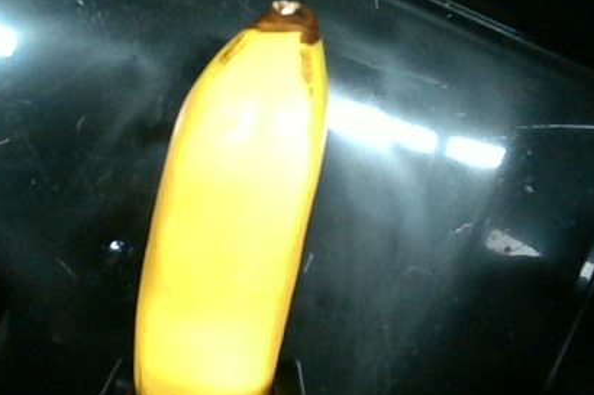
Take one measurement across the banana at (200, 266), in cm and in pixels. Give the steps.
Physical span ≈ 3.8 cm
Edges: (145, 258), (294, 280)
Apparent span = √((294 - 145)² + (280 - 258)²) = 151 px
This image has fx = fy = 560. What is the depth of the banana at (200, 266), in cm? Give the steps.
Depth = focal length · physical span / apparent span = 560 · 3.8 / 151 = 14.1 cm
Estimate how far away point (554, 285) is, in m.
0.185
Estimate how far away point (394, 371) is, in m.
0.184
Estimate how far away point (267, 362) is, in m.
0.140
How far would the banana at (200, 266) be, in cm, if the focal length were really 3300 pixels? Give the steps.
Depth = focal length · physical span / apparent span = 3300 · 3.8 / 151 = 83.0 cm
